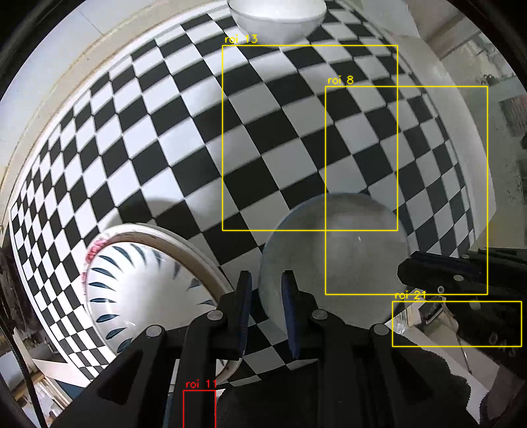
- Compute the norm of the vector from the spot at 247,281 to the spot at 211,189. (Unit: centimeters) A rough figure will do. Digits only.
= 10
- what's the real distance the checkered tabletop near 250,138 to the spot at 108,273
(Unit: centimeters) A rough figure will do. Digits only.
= 20
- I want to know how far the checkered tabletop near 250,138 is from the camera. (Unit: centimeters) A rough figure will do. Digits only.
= 17
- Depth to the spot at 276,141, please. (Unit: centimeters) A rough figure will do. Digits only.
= 17
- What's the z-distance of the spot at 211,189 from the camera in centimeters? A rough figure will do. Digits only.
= 18
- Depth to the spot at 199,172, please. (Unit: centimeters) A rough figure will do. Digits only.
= 18
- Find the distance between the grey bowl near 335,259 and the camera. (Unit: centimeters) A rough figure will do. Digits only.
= 16
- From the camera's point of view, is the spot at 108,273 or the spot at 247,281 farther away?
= spot at 108,273
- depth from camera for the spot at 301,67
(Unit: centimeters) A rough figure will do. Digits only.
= 17
